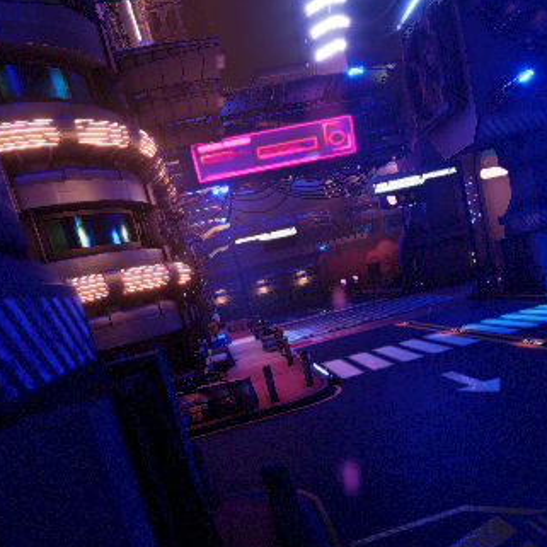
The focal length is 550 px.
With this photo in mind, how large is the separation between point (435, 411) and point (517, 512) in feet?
16.2

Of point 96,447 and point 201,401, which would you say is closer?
point 96,447

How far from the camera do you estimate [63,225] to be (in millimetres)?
19405

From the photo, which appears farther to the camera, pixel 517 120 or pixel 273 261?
pixel 273 261

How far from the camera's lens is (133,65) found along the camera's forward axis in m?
24.2

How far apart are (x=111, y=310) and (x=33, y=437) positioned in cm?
1637

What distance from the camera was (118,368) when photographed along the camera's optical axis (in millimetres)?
6608

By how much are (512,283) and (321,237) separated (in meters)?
44.5

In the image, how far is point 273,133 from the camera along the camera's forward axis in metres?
43.3

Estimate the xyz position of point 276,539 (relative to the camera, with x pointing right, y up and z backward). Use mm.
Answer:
(36, -3440, -6597)

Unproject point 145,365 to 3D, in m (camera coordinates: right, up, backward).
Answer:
(-1.49, -1.14, -6.63)

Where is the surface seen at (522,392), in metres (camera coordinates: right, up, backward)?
(5.22, -2.49, -10.61)

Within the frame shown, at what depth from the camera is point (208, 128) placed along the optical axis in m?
34.7

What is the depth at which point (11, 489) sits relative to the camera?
3.24 m

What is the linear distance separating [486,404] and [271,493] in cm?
607

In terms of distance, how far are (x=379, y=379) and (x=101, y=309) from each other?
9.63 m

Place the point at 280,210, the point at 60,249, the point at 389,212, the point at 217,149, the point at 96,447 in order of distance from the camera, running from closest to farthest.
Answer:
the point at 96,447, the point at 60,249, the point at 217,149, the point at 389,212, the point at 280,210

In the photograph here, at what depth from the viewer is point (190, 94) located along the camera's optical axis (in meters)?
28.7

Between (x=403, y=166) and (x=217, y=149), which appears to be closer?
(x=217, y=149)

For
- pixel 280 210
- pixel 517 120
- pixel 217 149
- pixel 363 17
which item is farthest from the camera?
pixel 280 210

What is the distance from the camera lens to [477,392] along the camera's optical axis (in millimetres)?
11437

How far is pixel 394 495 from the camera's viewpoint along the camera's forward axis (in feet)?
24.2

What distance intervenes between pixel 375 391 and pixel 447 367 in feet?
7.63
